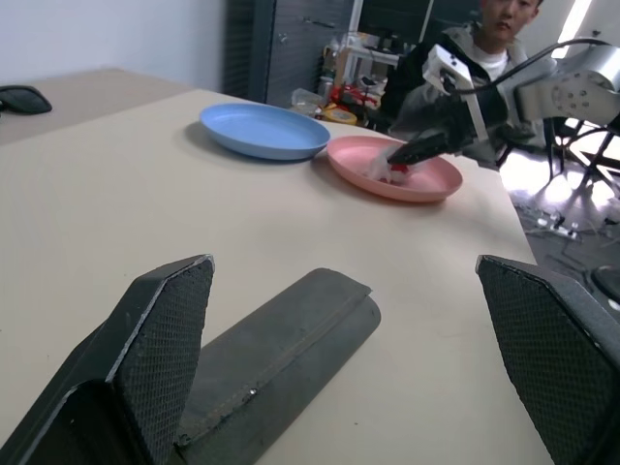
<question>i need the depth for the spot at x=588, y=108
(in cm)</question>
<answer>About 38.8 centimeters.</answer>
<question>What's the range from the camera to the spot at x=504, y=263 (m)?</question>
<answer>Approximately 0.092 meters.</answer>
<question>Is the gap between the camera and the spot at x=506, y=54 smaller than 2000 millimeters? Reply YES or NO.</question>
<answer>YES</answer>
